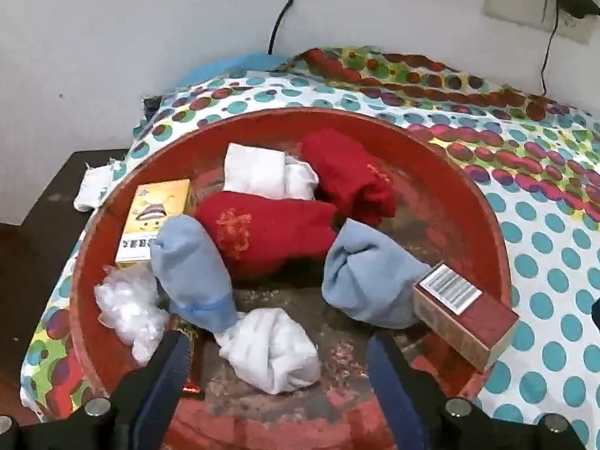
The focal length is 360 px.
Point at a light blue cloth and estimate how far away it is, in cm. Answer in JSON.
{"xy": [369, 275], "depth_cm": 19.4}
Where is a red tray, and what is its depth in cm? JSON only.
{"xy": [320, 435], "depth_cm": 19.3}
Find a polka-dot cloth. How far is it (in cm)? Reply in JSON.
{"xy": [578, 192], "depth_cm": 28.3}
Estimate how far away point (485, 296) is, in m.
0.168
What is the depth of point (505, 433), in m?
0.065
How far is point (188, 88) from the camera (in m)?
0.444
